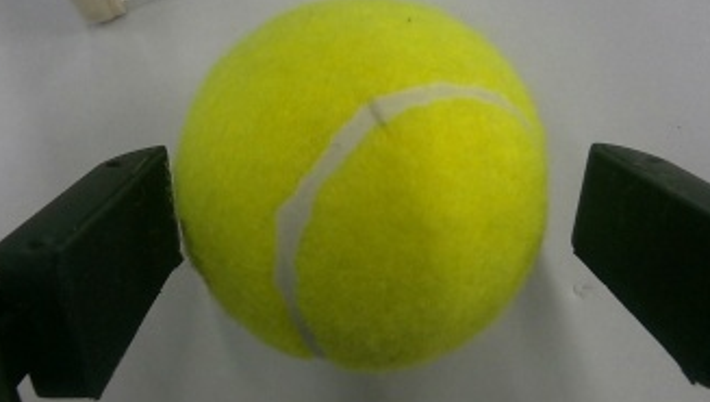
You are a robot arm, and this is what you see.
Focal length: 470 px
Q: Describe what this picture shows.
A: A yellow tennis ball with a pale curved seam sits on a plain, pale surface between two dark gripper jaws.
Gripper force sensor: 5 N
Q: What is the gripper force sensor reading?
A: The gripper force sensor reads 5 N.
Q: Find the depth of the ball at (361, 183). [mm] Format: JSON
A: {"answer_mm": 59}
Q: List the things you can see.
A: Tennis ball, two dark gripper jaws, part of a small beige object
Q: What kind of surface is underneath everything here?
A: A plain, pale surface
